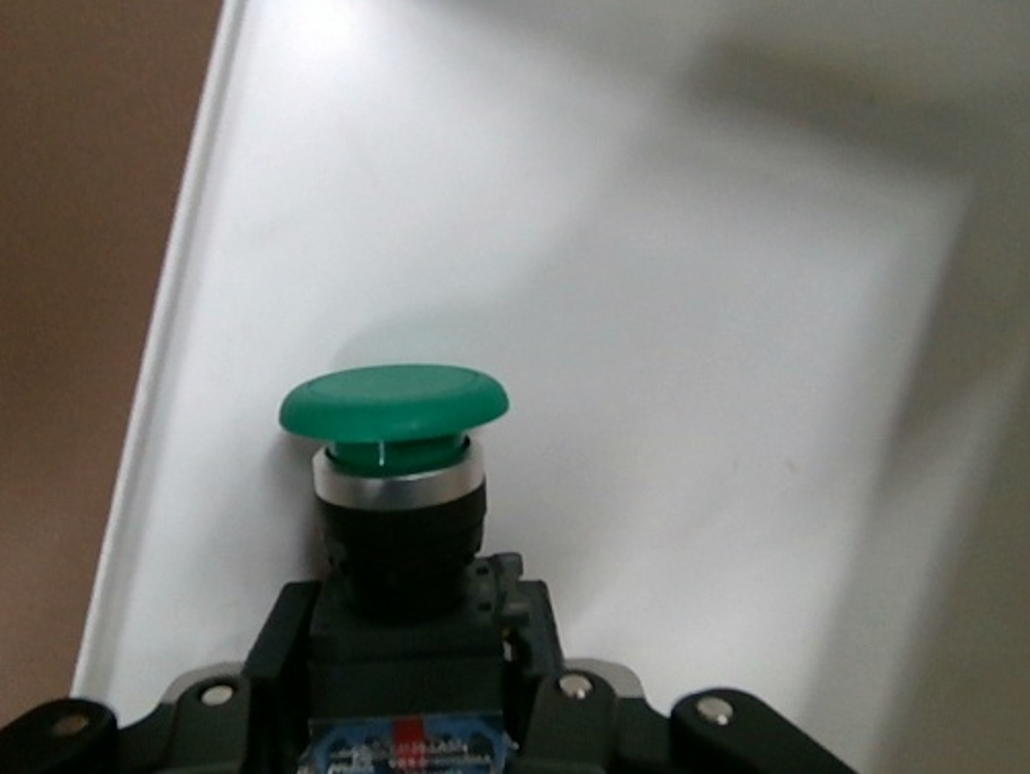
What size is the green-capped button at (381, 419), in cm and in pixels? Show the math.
Real size ≈ 3.6 cm
Edge pixels: (280, 419), (493, 419)
Size in pixels = 493 − 280 = 213 px
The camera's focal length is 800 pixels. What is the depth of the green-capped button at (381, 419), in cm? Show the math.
Depth = focal length × real size / size in pixels = 800 × 3.6 / 213 = 13.5 cm
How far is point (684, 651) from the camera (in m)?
0.177
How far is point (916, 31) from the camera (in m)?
0.159
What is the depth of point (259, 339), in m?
0.157
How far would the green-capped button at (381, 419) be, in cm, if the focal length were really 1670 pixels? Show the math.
Depth = focal length × real size / size in pixels = 1670 × 3.6 / 213 = 28.2 cm
